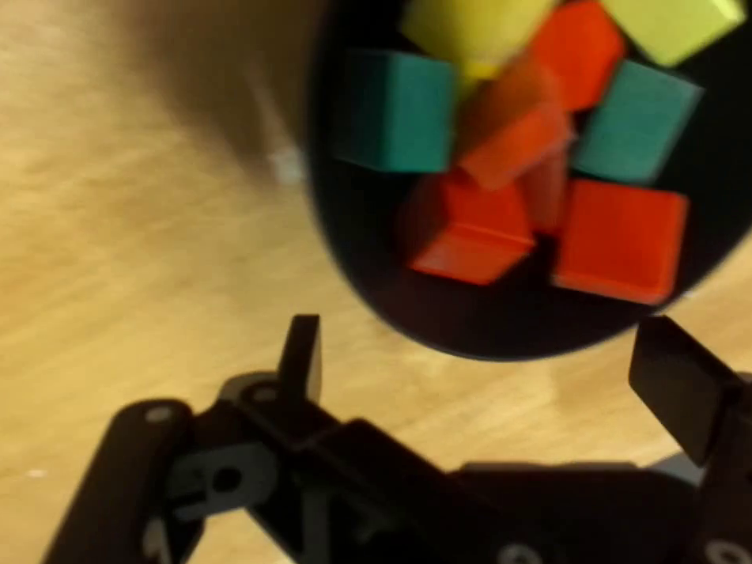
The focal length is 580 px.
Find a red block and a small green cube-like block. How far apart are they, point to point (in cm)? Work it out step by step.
Red block: pixel (620, 244), depth ≈ 21.1 cm
Small green cube-like block: pixel (638, 121), depth ≈ 20.2 cm
Difference across the image ≈ 4.2 cm
Depth difference = 21.1 - 20.2 = 0.9 cm
Distance = √(difference across the image² + depth difference²) = √(4.2² + 0.9²) = 4.3 cm
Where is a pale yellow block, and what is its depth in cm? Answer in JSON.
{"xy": [673, 26], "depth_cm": 17.5}
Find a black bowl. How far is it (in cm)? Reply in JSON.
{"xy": [519, 319], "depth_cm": 22.9}
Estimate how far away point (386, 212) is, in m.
0.224
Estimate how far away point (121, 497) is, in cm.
8.6
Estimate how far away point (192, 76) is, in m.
0.197
